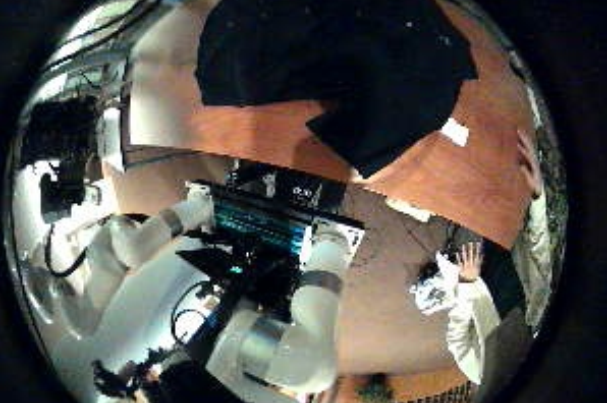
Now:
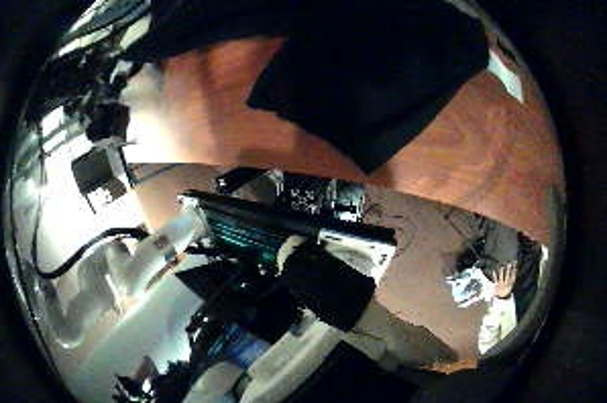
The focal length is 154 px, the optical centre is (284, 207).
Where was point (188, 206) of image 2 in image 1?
[196, 193]
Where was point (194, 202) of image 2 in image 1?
[205, 190]
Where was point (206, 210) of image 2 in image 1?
[215, 197]
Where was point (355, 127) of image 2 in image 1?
[348, 153]
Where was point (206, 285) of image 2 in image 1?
[206, 264]
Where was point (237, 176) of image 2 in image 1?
[246, 173]
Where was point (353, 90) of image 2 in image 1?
[351, 134]
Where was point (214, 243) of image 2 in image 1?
[214, 229]
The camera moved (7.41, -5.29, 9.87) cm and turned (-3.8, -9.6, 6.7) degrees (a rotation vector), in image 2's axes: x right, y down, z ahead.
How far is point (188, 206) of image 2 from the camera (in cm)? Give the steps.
Same point in image 1: (196, 193)
Lens distortion: too large to triangulate
Depth by eye ~ 43.7 cm
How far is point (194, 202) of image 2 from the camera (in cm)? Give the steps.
Same point in image 1: (205, 190)
Lens distortion: too large to triangulate
Depth by eye ~ 41.2 cm
